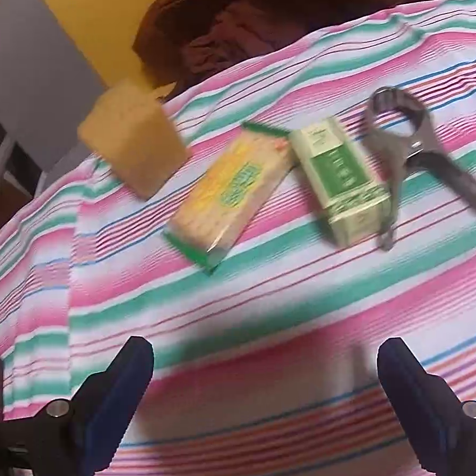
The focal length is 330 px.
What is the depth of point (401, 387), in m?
0.09
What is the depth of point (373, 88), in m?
0.22
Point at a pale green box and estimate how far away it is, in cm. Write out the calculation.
Pixel: (348, 190)
Endpoints: (314, 191), (370, 165)
Span in pixels = √((370 - 314)² + (191 - 165)²) = 62 px
Actual span ≈ 3.3 cm
Distance = focal length · actual span / span in pixels = 330 · 3.3 / 62 = 17.6 cm
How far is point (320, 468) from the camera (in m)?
0.13
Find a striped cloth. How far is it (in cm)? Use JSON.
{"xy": [264, 453], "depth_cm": 14.5}
